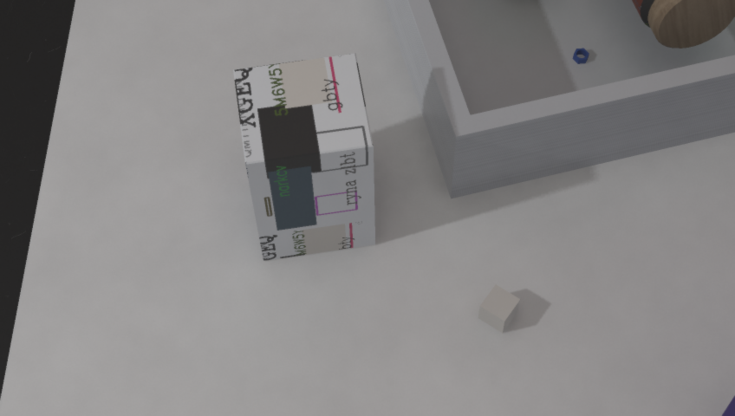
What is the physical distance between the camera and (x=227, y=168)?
2.773 ft

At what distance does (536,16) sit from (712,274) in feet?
0.740

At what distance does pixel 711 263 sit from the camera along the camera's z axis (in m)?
0.805

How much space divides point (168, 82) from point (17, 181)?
80.8cm

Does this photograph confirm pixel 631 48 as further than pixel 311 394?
Yes

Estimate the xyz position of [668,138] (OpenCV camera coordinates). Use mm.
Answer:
(198, -46, 837)

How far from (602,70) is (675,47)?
71 millimetres

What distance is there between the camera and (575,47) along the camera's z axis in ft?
2.909

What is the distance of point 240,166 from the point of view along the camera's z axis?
0.846m

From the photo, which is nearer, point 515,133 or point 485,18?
point 515,133

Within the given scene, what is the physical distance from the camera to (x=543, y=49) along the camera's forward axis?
34.88 inches

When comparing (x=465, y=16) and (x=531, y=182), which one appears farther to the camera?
(x=465, y=16)

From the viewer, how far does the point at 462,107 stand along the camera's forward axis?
0.777 metres

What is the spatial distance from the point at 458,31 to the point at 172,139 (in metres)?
0.214

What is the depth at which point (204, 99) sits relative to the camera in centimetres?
87.3

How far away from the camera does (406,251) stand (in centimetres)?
81.3

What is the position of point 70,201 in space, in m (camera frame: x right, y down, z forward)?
(-0.195, -0.004, 0.835)
